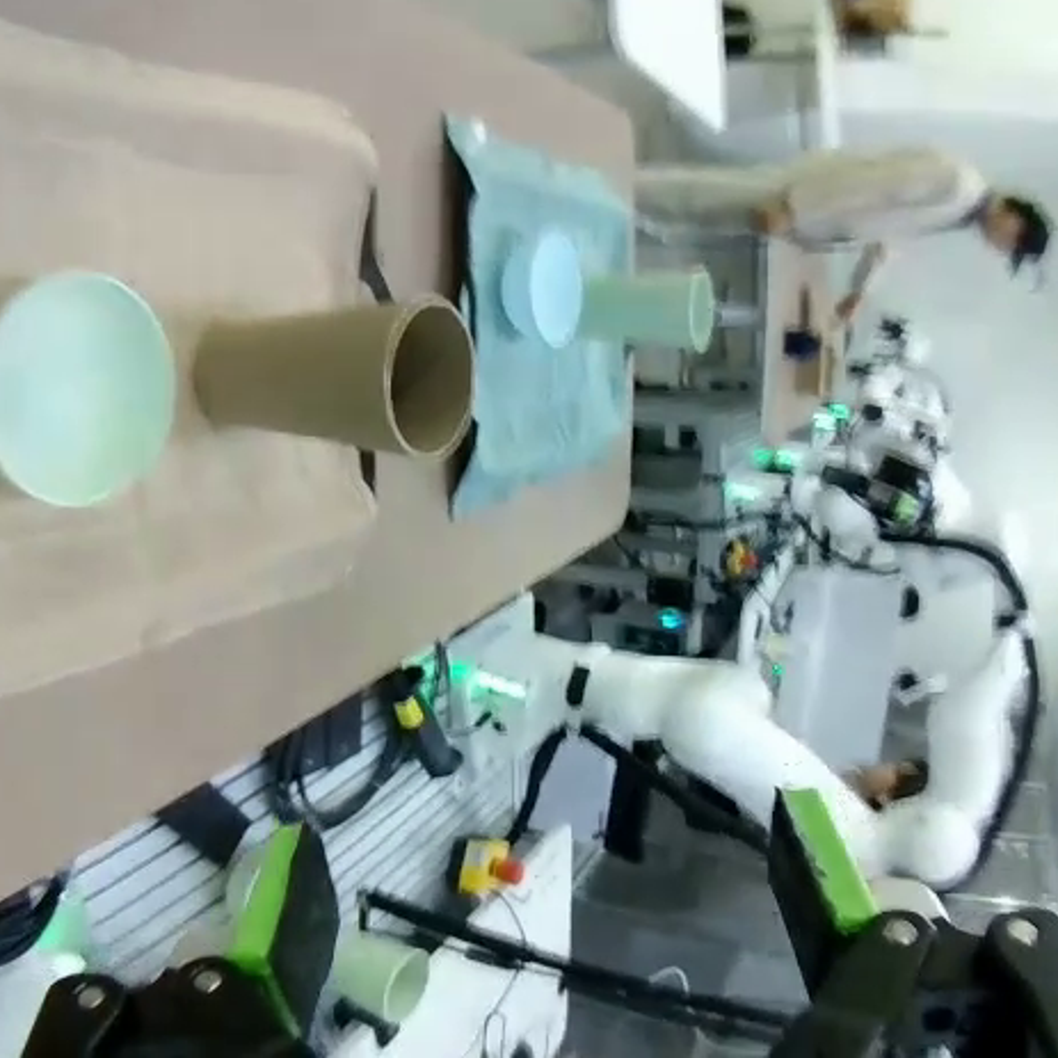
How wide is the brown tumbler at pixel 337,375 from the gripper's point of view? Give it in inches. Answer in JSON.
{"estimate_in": 3.0}
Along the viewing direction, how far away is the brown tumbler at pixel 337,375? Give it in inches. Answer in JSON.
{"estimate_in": 17.6}
